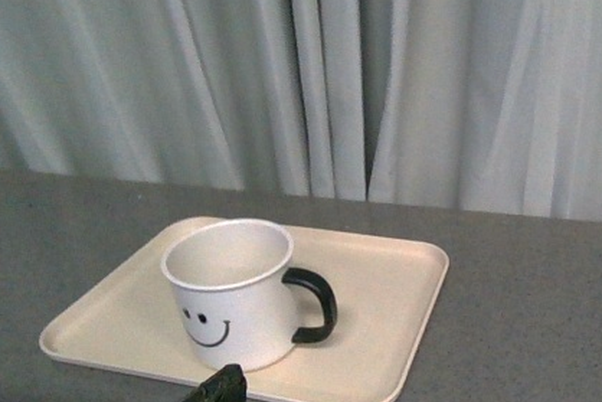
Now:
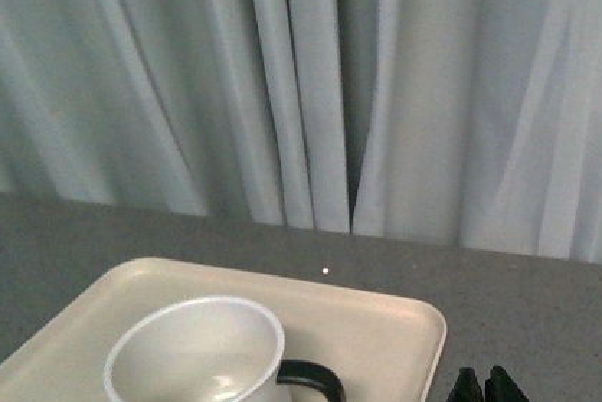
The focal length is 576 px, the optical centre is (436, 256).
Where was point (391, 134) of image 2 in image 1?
[401, 114]
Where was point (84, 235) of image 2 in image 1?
[141, 206]
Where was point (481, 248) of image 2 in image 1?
[477, 210]
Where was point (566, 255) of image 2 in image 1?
[547, 214]
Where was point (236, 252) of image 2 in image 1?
[272, 216]
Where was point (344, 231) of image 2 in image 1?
[361, 199]
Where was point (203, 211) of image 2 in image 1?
[242, 186]
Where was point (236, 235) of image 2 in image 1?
[271, 204]
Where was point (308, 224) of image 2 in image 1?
[331, 194]
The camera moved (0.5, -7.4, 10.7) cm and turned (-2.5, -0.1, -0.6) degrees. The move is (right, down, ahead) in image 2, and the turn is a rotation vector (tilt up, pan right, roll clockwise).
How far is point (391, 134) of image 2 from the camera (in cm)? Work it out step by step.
In image 1: (401, 114)
Lens distortion: small
With the camera's turn undone = (401, 114) rotated by (2.5, 0.1, 0.6) degrees = (403, 87)
Disparity in y = 87 - 134 = -47 px
Pixels from centre = 87 - 256 = -169 px
Depth = (focal length · move down - pixels from centre · move ahead) / disparity = (576 · (-7.4) - (-169) · 10.7) / (-47) = (-4262.4 - (-1808.3)) / (-47) = -2454.1 / (-47) = 52.2 cm
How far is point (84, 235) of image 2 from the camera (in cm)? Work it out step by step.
In image 1: (141, 206)
Lens distortion: small
With the camera's turn undone = (141, 206) rotated by (2.5, 0.1, 0.6) degrees = (142, 178)
Disparity in x = 142 - 84 = 58 px
Pixels from centre = 142 - 436 = -294 px
Depth = (focal length · move right - pixels from centre · move ahead) / disparity = (576 · 0.5 - (-294) · 10.7) / 58 = (288 - (-3145.8)) / 58 = 3433.8 / 58 = 59.2 cm
